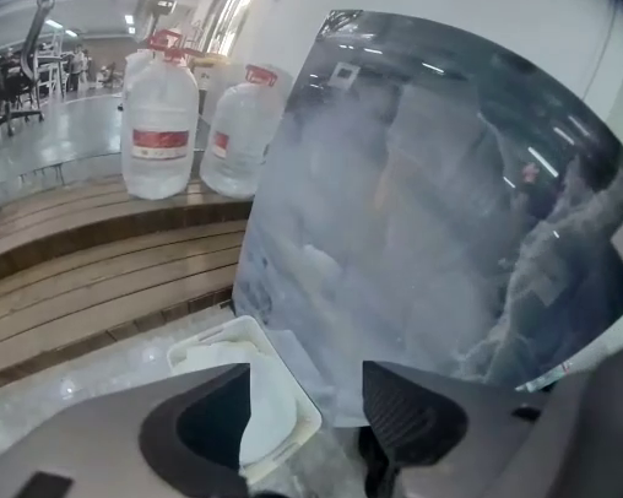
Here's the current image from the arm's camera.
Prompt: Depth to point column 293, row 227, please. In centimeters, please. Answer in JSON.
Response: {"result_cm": 31.6}

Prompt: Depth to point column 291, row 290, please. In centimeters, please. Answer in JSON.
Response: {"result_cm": 35.3}

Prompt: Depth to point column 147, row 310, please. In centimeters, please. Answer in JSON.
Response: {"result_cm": 39.9}

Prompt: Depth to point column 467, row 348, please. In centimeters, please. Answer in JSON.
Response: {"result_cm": 15.5}

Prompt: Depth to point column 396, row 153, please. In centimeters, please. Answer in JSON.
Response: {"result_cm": 18.5}

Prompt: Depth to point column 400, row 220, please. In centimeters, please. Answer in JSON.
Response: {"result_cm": 19.6}

